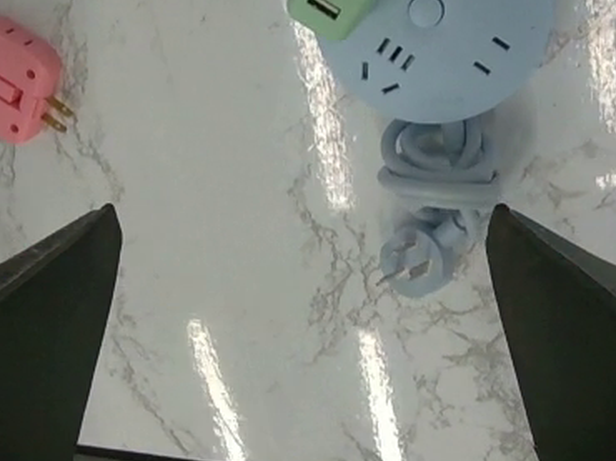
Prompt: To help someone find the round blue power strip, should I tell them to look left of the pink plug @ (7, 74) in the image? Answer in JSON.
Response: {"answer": "no"}

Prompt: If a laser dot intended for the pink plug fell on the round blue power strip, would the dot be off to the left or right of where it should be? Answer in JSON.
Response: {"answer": "right"}

